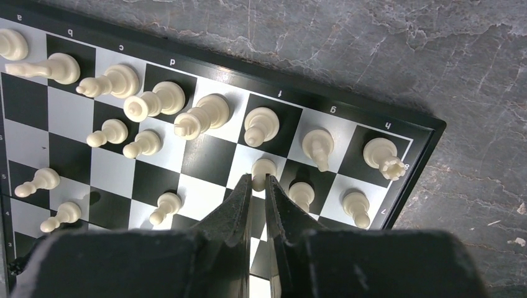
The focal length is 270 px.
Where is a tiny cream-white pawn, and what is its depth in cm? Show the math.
Pixel: (169, 201)
Edges: (150, 222), (177, 195)
Size in pixels = sqrt((177 - 150)^2 + (222 - 195)^2) = 38 px
True size ≈ 2.4 cm
Depth = focal length * true size / size in pixels = 270 * 2.4 / 38 = 17.1 cm
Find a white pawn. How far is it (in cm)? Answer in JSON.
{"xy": [46, 179], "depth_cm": 18.4}
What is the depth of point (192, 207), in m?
0.18
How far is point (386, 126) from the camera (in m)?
0.15
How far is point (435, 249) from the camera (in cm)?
3.3
